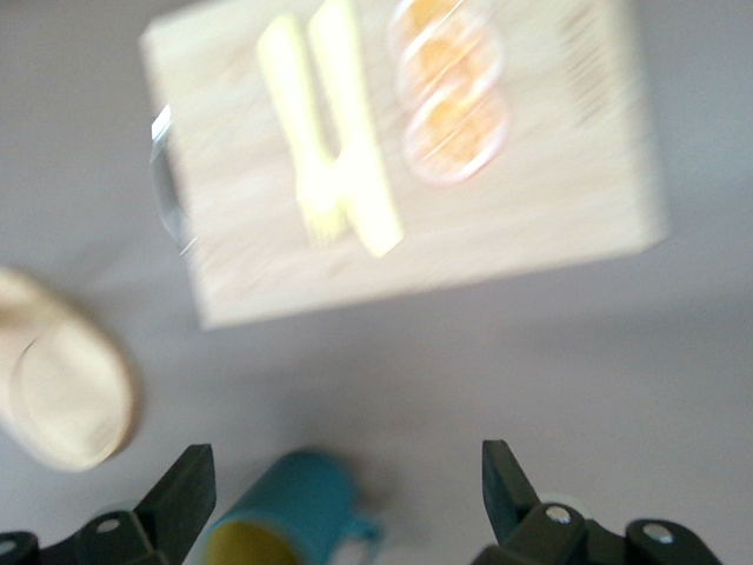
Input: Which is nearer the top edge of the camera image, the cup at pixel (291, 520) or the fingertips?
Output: The fingertips
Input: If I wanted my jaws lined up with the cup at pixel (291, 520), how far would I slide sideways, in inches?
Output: Left by 1.7 inches
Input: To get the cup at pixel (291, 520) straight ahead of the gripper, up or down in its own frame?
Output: Down
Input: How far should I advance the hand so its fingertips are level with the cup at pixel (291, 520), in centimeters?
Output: 10.8 centimeters
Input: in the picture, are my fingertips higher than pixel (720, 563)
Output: Yes
